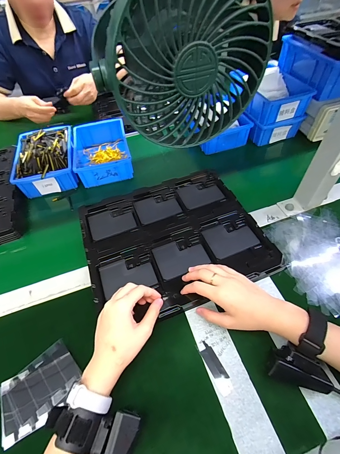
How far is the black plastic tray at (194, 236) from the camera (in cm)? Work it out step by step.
Endpoints: (94, 302), (276, 246)
Real size ≈ 37.4 cm
Apparent size = sqrt((276 - 94)^2 + (302 - 246)^2) = 190 px
Focal length ≈ 230 px
Distance = focal length * real size / apparent size = 230 * 37.4 / 190 = 45.3 cm
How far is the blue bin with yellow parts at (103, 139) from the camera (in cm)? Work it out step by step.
Endpoints: (93, 122), (106, 184)
Real size ≈ 16.5 cm
Apparent size = sqrt((106 - 93)^2 + (184 - 122)^2) = 63 px
Distance = focal length * real size / apparent size = 230 * 16.5 / 63 = 60.2 cm
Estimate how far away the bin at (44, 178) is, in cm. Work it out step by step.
Endpoints: (43, 128), (43, 196)
Real size ≈ 17.1 cm
Apparent size = 196 - 128 = 68 px
Distance = focal length * real size / apparent size = 230 * 17.1 / 68 = 57.8 cm
